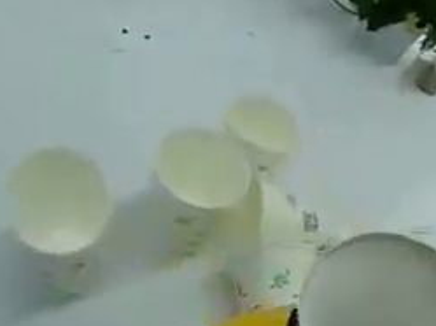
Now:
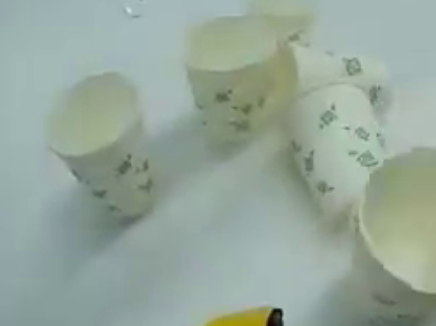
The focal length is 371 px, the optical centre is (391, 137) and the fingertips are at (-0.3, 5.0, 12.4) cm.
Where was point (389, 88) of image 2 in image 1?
[334, 247]
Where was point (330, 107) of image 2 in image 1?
[284, 271]
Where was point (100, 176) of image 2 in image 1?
[54, 265]
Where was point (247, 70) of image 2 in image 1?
[213, 210]
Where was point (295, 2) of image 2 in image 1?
[275, 139]
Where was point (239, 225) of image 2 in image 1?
out of view
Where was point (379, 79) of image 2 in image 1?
[332, 238]
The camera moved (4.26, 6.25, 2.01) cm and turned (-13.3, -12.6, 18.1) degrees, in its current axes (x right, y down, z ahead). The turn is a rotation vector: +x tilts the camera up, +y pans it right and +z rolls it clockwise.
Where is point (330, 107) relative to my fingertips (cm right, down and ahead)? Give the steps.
Same point in image 1: (284, 271)
Lens distortion: too large to triangulate
Depth ≈ 24.1 cm
Right of the camera = (x - centre x) * depth / focal length = (330 - 391) * 24.1 / 371 = -4.0 cm
Down from the camera = (y - centre y) * depth / focal length = (107 - 137) * 24.1 / 371 = -1.9 cm
Offset = (right, down, depth) - fingertips = (-4.0, -1.9, 24.1) - (-0.3, 5.0, 12.4) = (-3.7, -6.9, 11.7) cm
Between the fingers? no
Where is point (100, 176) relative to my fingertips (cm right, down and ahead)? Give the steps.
Same point in image 1: (54, 265)
Lens distortion: too large to triangulate
Depth ≈ 16.7 cm
Right of the camera ≈ -17.0 cm
Down from the camera ≈ 2.3 cm
Offset = (right, down, depth) - fingertips = (-17.0, 2.3, 16.7) - (-0.3, 5.0, 12.4) = (-16.7, -2.7, 4.3) cm
Between the fingers? no
